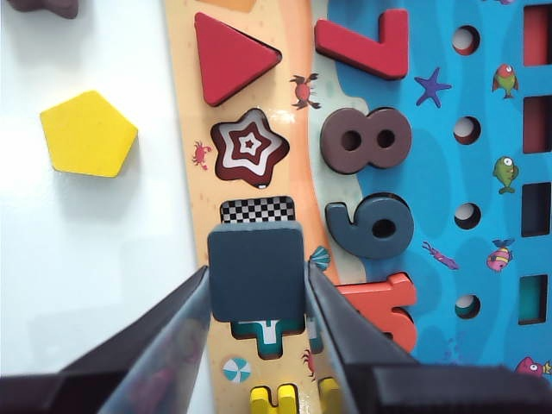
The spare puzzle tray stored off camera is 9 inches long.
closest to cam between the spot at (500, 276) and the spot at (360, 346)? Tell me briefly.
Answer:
The spot at (360, 346).
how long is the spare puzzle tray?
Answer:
The spare puzzle tray is 9 inches long.
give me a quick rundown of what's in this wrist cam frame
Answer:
The gripper is holding a dark square block over a colorful sea-themed puzzle board with shape and number cutouts. Some pieces, including a red triangle and several numbers, are on the board. A yellow pentagon lies on the white surface to the left.
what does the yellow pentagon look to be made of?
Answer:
Painted wood, or possibly plastic
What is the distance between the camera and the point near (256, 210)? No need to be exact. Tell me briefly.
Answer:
About 19 cm from the camera.
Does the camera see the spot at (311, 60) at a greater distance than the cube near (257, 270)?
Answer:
yes
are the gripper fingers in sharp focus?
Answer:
No, they look blurry compared with the puzzle board.
